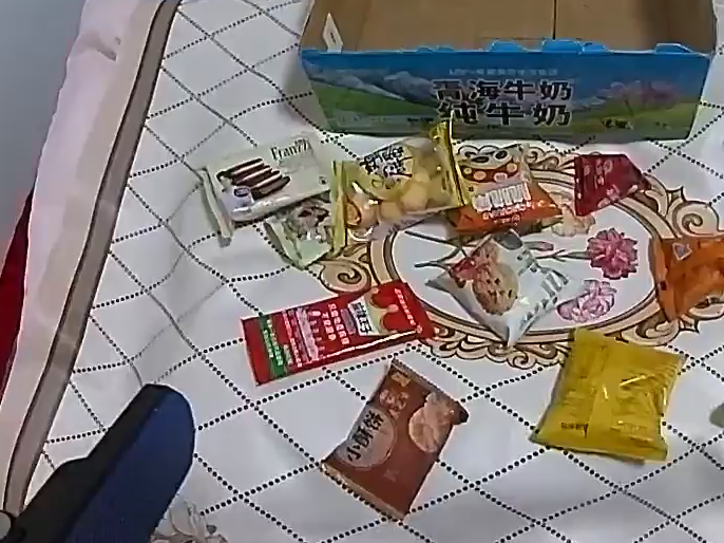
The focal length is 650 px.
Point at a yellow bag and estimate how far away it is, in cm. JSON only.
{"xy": [610, 396], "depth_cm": 40.8}
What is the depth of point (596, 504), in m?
0.387
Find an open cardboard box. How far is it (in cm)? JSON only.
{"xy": [508, 1], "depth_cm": 62.2}
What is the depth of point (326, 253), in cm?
48.2
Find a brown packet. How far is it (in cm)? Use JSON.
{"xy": [396, 435], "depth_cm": 40.2}
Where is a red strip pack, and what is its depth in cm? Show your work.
Location: (337, 330)
Endpoints: (248, 353), (423, 306)
Size in the image = sqrt((423 - 248)^2 + (353 - 306)^2) = 181 px
True size: about 12.9 cm
Depth = focal length * true size / size in the image = 650 * 12.9 / 181 = 46.3 cm
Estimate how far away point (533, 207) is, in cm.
49.9
